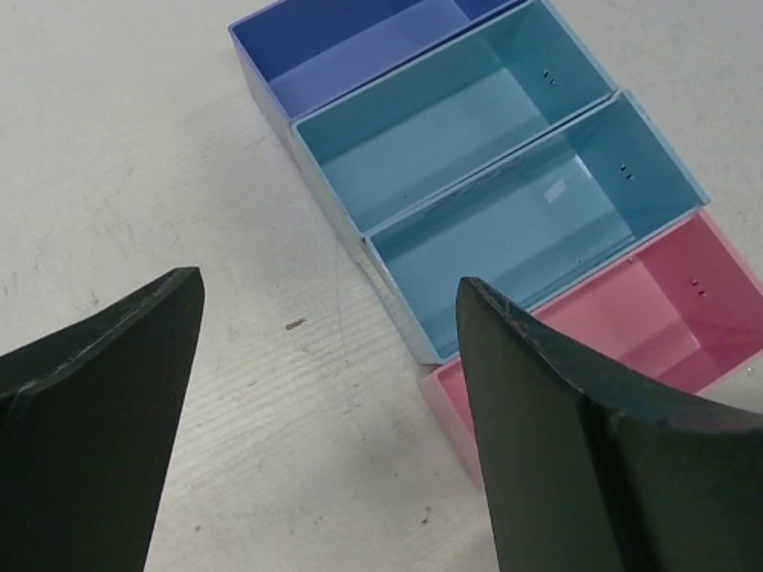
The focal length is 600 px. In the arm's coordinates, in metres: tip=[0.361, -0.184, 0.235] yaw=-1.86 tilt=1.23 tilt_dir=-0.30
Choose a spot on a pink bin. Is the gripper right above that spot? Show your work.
Pink bin: at (681, 311)
Where the gripper would land: (337, 371)
Offset right in the image ≈ 0.205 m
Offset up in the image ≈ 0.036 m
Image right, in the arm's axes = (cos(yaw), sin(yaw)) = (cos(-1.86), sin(-1.86)) = (-0.285, -0.958)
Image up, in the arm's axes = (-sin(yaw), cos(yaw)) = (0.958, -0.285)
Move = offset right * image right + offset up * image up = 0.205 * (-0.285, -0.958) + 0.036 * (0.958, -0.285) = (-0.024, -0.207) m
Target = tip + move = (0.361, -0.184) + (-0.024, -0.207) = (0.337, -0.391) m
Distance to move = sqrt((-0.024)^2 + (-0.207)^2) = 0.208 m
Lined up (within 0.02 m)? 0.208 >= 0.02, so no
